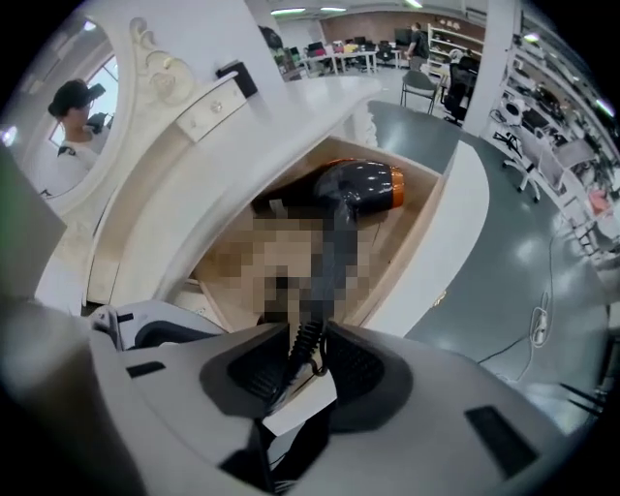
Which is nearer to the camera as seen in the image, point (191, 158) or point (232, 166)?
point (232, 166)

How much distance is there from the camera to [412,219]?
0.202m

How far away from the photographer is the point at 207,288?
18.2cm

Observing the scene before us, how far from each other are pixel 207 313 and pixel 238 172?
23.3cm

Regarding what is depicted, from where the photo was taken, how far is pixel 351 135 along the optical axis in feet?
0.820

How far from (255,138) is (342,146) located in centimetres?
13.5

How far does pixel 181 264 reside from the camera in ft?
0.437

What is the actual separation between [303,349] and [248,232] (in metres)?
0.223

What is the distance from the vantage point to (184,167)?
22.0 centimetres

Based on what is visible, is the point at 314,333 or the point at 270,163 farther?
the point at 270,163

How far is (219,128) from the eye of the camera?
0.242m

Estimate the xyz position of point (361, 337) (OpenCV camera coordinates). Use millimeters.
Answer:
(32, 52, 79)

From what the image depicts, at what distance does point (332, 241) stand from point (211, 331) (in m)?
0.147

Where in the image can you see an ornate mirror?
(126, 86)

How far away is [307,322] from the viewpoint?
11.1cm

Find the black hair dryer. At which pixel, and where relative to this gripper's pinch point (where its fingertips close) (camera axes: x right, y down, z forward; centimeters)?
(364, 188), offset (7.0, -12.5, 4.5)

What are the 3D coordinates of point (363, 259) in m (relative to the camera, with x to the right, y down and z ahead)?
(0.080, 0.010, 0.207)

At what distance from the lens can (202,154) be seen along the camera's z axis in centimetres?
20.6

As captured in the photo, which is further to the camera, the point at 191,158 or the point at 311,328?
the point at 191,158
